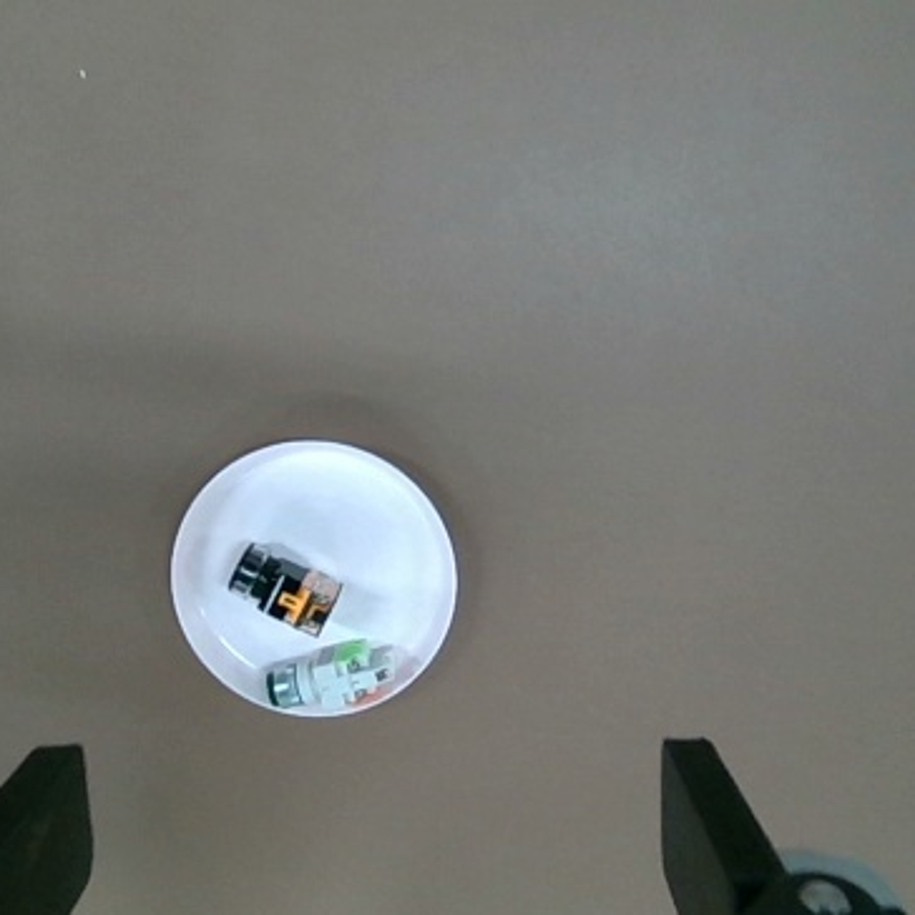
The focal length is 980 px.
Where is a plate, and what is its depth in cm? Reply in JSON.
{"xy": [328, 504], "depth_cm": 63.0}
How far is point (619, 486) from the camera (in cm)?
63.1
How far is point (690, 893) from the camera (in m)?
0.133
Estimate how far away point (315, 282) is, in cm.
61.5
